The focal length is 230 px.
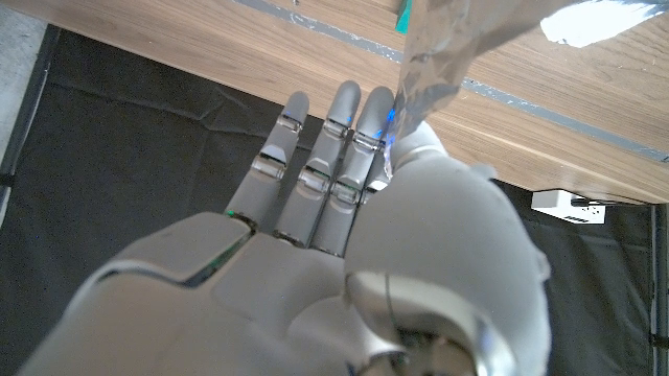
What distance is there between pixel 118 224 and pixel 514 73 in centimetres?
75.5

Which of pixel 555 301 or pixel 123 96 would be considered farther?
pixel 555 301

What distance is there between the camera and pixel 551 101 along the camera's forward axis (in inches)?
12.72

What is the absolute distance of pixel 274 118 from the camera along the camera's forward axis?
54.6 centimetres

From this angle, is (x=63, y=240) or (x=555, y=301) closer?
(x=63, y=240)

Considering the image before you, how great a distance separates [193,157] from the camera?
0.528 m

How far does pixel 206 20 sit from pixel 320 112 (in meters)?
0.250

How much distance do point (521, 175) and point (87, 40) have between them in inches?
41.42

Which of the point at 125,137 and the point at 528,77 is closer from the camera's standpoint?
the point at 528,77

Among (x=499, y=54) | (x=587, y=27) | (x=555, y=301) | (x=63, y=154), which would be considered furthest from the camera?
(x=555, y=301)

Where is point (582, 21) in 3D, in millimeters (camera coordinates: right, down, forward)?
(222, -147, 212)

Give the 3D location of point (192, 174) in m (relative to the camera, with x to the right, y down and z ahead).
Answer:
(-0.329, -0.044, 0.523)

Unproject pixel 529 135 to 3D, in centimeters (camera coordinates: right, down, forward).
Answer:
(33.3, -9.9, 40.6)

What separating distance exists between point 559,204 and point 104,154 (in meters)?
1.069

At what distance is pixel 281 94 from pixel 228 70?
11.2 centimetres

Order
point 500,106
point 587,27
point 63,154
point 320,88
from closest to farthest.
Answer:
point 587,27, point 500,106, point 320,88, point 63,154

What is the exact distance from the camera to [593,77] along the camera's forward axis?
273 mm

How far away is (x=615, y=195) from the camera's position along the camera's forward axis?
527mm

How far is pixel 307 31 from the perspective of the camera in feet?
1.064

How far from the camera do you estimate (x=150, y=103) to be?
53.1 cm

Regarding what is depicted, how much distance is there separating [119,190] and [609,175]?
101.7cm

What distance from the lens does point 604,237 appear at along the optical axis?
615 mm

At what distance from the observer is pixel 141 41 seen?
18.16 inches
